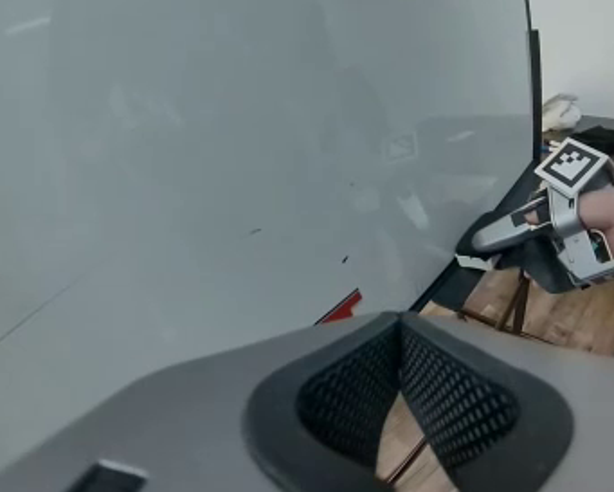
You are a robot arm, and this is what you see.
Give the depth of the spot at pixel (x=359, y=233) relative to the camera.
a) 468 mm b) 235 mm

b) 235 mm

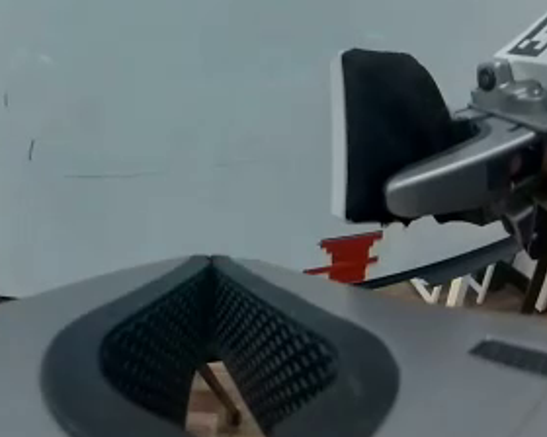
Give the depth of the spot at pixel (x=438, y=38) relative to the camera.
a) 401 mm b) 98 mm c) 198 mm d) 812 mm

a) 401 mm

